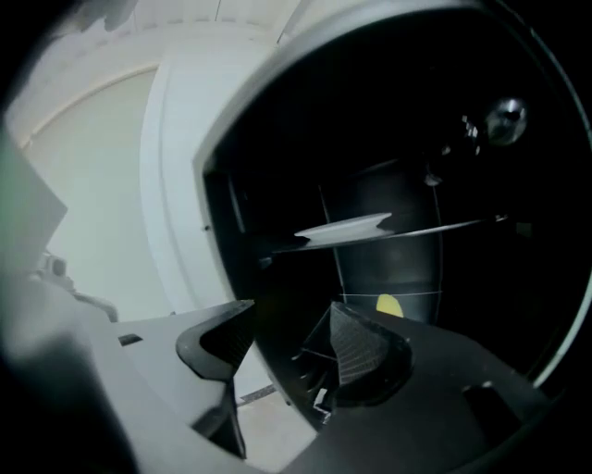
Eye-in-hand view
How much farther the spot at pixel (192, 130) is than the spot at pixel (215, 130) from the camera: 36 cm.
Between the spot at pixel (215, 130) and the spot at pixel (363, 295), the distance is 48 cm.
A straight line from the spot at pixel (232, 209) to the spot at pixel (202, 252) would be 45 cm long.
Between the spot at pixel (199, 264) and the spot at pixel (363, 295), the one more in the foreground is the spot at pixel (363, 295).
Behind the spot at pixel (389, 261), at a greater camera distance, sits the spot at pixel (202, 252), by 18 cm.
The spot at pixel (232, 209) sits 18 cm from the camera.
